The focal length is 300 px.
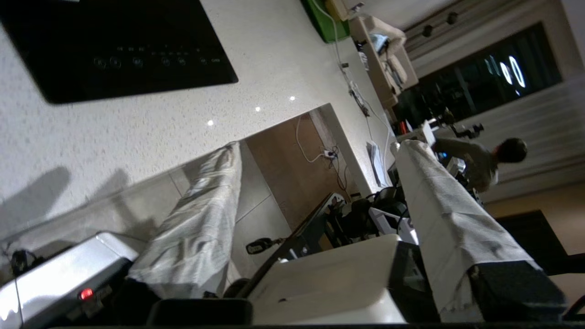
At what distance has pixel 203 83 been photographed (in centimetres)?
46.7

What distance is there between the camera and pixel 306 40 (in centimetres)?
89.6

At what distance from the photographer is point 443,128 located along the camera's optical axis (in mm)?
2724

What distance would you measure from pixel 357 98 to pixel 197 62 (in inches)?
24.79

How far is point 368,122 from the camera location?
3.291ft

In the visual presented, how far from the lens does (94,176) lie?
0.299 m

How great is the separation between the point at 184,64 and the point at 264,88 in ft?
0.646

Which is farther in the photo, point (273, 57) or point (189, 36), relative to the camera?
point (273, 57)

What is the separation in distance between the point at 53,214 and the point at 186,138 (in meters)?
0.179

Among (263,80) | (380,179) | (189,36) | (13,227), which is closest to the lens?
(13,227)

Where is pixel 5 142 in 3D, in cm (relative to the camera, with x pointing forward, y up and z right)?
(25.1, 2.3, -24.8)

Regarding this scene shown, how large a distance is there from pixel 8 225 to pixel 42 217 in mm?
22

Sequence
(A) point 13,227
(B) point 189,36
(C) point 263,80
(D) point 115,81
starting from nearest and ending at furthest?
(A) point 13,227 → (D) point 115,81 → (B) point 189,36 → (C) point 263,80

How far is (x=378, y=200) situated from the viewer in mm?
623

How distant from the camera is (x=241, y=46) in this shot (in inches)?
23.38

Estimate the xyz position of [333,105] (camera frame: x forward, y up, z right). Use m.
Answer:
(0.829, 0.179, 0.111)

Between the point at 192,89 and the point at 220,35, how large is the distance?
6.68 inches

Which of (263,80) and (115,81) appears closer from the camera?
(115,81)

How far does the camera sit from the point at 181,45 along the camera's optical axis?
455 mm

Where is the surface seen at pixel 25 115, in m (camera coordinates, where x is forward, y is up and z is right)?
(0.268, 0.049, -0.246)

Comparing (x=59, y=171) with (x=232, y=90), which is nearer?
(x=59, y=171)

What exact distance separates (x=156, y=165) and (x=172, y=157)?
2.7 cm

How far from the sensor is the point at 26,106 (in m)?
0.271
